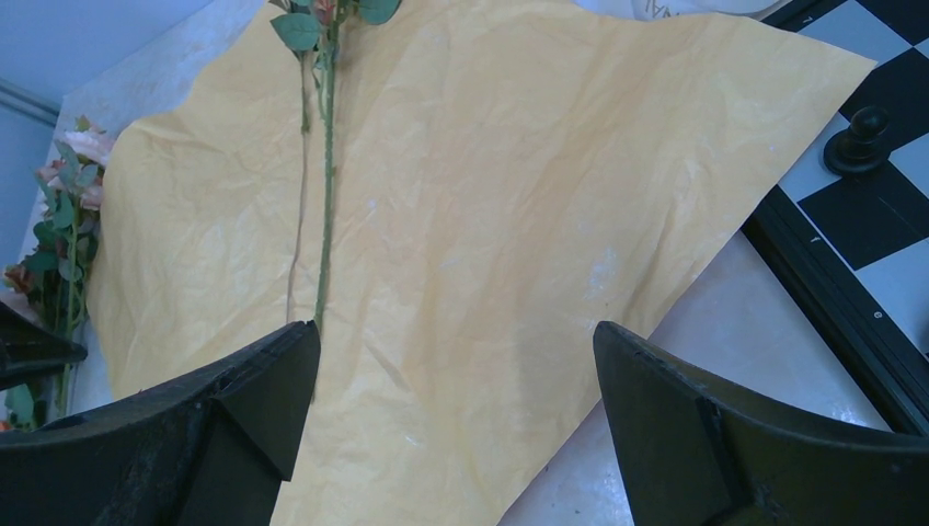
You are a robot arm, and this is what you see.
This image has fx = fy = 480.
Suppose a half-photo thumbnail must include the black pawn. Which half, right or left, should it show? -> right
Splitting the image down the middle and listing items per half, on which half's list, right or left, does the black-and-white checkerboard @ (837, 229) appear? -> right
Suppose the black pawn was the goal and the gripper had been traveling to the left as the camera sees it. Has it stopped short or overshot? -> overshot
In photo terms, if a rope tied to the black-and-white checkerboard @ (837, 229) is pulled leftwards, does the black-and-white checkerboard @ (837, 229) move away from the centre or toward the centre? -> toward the centre
